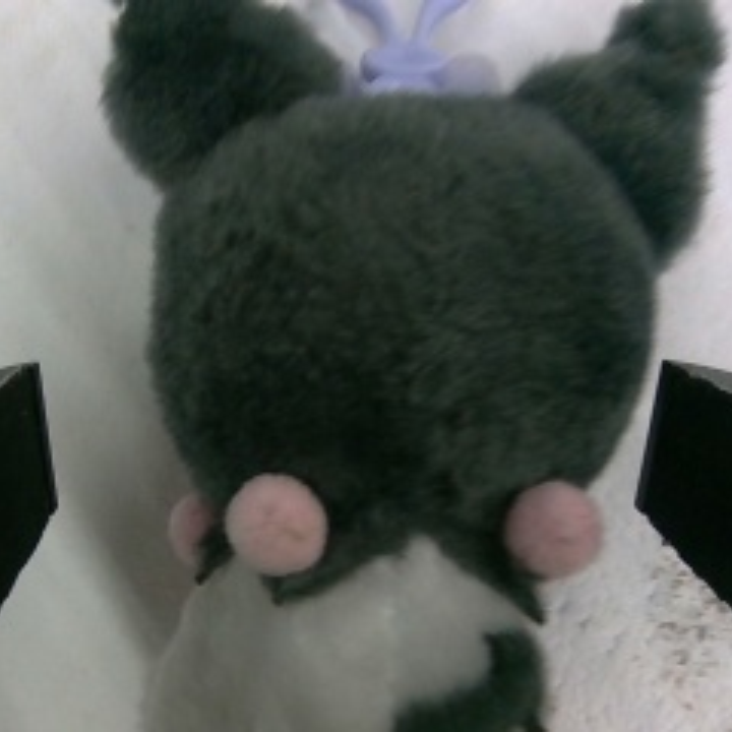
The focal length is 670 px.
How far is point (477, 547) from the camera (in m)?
0.07
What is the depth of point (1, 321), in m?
0.12
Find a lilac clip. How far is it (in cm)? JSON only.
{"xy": [401, 68], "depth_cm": 10.5}
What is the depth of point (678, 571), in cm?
11.1
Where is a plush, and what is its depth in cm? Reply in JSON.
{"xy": [425, 227], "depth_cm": 6.7}
